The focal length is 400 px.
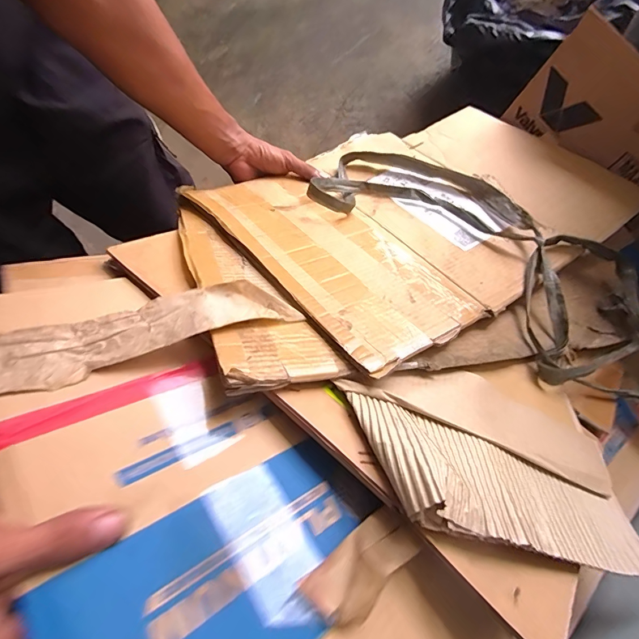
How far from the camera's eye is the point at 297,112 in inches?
54.03

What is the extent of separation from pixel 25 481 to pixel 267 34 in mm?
1718

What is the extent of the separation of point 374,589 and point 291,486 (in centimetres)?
8.7

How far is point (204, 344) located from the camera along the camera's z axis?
368 mm

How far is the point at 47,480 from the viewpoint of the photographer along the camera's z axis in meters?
0.256

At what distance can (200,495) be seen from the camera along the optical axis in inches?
10.94

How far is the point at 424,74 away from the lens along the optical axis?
1343 mm

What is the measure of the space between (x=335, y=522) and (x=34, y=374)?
0.798 feet

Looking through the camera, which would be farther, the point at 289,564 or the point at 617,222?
the point at 617,222

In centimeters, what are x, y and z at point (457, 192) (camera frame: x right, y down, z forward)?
(21.0, -19.3, 59.2)

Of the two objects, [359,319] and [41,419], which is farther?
[359,319]

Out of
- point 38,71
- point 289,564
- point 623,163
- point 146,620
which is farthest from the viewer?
point 623,163

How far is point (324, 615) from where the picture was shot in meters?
0.246

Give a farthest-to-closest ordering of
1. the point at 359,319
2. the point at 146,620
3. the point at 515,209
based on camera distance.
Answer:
the point at 515,209
the point at 359,319
the point at 146,620

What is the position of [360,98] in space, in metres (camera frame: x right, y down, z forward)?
(0.141, -0.756, 1.340)

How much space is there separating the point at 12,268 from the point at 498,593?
0.482 metres

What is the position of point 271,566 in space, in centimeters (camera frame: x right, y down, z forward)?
(-3.0, 15.8, 26.0)

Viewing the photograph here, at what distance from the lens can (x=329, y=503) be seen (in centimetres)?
30.3

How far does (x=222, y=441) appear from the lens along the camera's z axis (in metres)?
0.310

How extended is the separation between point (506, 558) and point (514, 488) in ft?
0.175

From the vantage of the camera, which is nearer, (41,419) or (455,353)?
(41,419)

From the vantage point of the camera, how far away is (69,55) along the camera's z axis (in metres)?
0.435

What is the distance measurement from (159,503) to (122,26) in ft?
1.295
